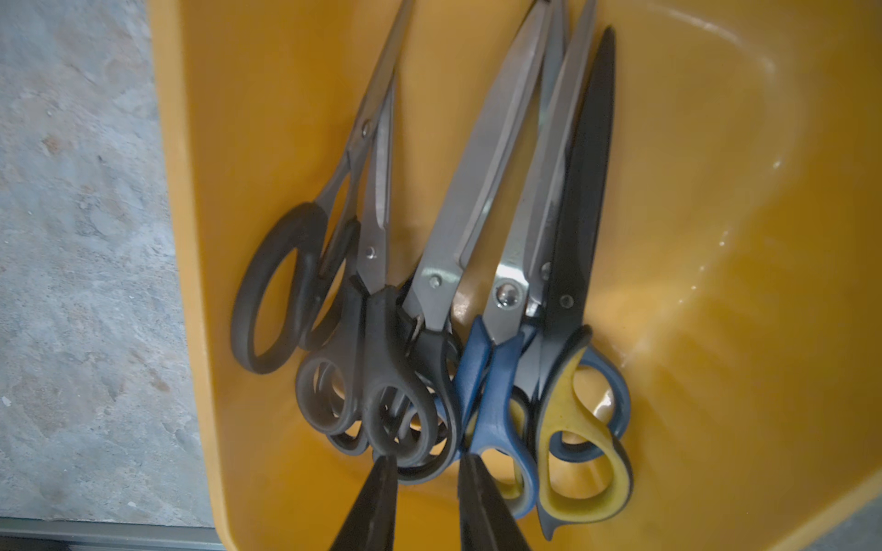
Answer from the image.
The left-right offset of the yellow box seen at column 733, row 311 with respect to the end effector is 4.0 in right.
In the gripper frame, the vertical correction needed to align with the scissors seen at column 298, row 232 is 2.4 in up.
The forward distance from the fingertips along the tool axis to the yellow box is 1.1 in.
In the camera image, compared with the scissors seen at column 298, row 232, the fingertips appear lower.
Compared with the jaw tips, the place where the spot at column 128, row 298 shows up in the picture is higher.
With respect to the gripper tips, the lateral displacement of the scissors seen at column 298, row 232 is 1.5 in left.
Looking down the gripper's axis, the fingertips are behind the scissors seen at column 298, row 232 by 0.9 in.
